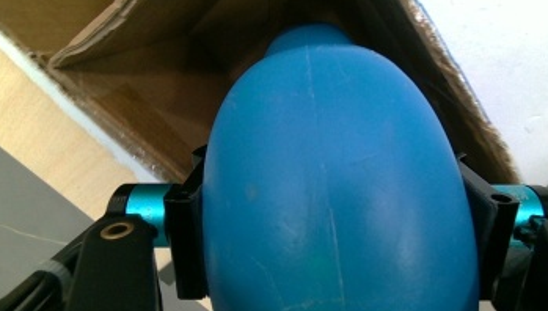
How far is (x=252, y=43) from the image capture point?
25.9 cm

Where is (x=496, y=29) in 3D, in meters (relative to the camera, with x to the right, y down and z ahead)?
(0.168, -0.095, 0.245)

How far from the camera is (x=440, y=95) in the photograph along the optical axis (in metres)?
0.12

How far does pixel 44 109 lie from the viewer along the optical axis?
30.0 cm

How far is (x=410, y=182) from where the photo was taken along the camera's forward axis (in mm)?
67

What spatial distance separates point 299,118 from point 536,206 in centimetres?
6.3

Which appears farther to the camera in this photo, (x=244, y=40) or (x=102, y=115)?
(x=244, y=40)

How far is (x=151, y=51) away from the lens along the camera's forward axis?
0.18m

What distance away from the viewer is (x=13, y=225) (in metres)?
1.12

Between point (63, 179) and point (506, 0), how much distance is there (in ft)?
1.31

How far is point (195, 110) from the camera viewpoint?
173 mm

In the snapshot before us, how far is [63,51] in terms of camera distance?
103 mm

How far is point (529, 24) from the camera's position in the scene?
0.24 m

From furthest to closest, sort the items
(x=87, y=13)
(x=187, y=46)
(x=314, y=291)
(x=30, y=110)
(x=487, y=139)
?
(x=30, y=110) → (x=187, y=46) → (x=87, y=13) → (x=487, y=139) → (x=314, y=291)

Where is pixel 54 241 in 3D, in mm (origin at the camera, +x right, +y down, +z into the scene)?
(-713, 279, 1141)

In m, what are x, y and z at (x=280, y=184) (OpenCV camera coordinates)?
(0.001, 0.006, 0.068)

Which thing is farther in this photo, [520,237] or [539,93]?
[539,93]

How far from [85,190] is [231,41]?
0.654 ft

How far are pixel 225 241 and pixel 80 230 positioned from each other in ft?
4.04

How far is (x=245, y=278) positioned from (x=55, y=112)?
302mm

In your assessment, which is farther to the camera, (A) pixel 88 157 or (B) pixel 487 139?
(A) pixel 88 157

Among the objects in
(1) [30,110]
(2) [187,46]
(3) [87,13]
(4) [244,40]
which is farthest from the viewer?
(1) [30,110]

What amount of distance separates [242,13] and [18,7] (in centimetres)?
16.2
